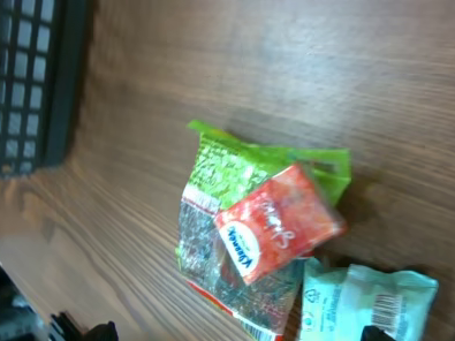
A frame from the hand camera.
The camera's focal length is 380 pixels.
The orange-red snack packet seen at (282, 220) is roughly 5.0 centimeters across.
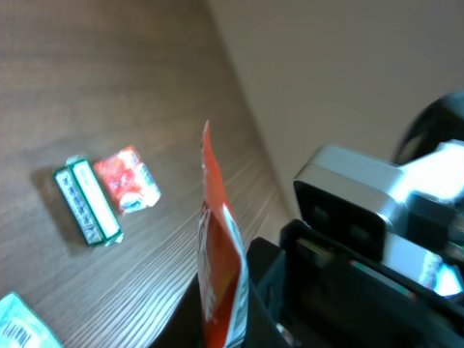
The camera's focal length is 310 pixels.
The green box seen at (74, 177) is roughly 4.0 centimeters across.
